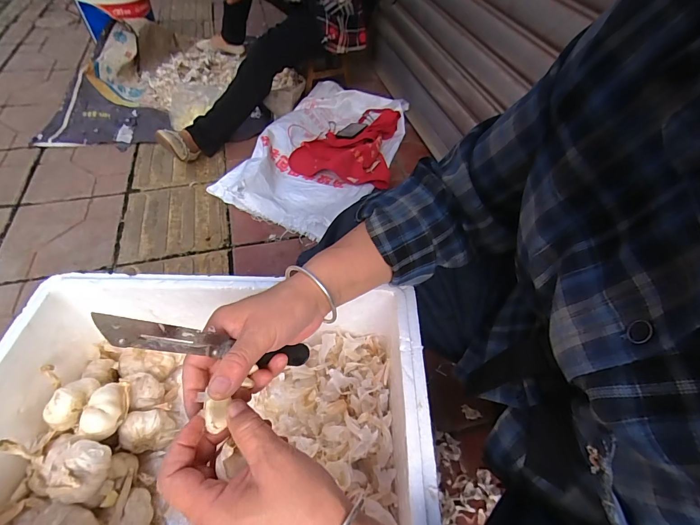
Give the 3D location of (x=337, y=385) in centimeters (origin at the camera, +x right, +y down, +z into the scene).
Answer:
(-1.6, 15.6, 43.8)

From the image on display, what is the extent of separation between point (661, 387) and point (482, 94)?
1040 millimetres

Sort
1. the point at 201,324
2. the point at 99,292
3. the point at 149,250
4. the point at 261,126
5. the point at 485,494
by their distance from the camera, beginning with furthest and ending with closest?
the point at 261,126 > the point at 149,250 > the point at 485,494 > the point at 201,324 > the point at 99,292

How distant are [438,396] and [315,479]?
603 mm

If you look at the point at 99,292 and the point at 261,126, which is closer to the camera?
the point at 99,292

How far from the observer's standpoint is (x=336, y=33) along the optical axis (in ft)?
4.238

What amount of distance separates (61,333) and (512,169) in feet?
1.702

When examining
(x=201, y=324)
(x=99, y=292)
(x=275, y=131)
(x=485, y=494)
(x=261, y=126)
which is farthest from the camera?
(x=261, y=126)

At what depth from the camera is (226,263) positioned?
959mm

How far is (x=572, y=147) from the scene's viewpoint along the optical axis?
0.711ft

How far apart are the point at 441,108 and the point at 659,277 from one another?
128.2 cm

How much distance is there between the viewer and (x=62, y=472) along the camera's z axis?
1.077ft

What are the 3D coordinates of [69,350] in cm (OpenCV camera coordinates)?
(-34.3, 10.7, 42.3)

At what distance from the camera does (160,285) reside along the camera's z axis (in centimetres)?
40.6

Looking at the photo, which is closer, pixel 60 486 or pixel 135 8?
pixel 60 486

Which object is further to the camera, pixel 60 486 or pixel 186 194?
pixel 186 194

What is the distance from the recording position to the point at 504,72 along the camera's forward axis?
93.4cm

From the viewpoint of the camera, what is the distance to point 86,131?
1.289 m

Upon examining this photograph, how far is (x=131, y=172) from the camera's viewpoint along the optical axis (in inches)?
47.00

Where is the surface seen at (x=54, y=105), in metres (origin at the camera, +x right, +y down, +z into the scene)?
(-1.169, -0.622, 1.370)

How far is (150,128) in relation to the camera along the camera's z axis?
1364 millimetres

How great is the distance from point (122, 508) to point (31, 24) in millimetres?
2747

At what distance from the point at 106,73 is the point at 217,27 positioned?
0.982 m
